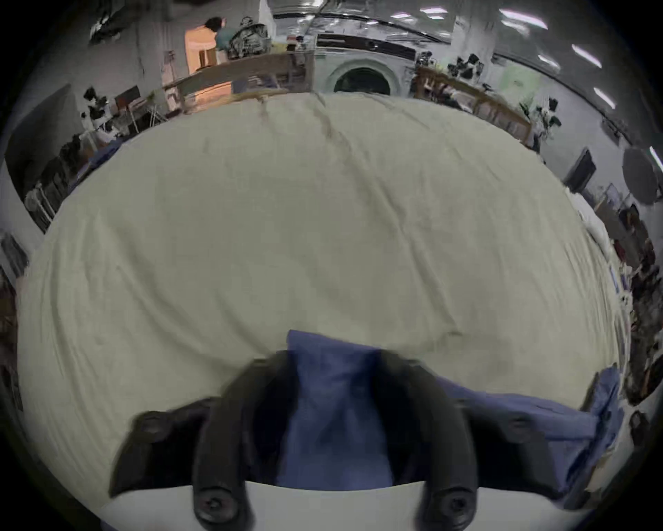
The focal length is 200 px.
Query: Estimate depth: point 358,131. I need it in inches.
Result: 9.9 inches.
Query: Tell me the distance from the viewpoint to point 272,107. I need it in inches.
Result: 13.1 inches.
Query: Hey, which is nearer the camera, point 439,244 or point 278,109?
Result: Point 439,244.
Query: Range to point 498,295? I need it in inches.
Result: 4.9 inches.
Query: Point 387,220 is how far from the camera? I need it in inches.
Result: 6.0 inches.
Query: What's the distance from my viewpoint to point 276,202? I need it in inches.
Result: 6.2 inches.
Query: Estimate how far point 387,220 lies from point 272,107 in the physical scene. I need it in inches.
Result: 15.9 inches.
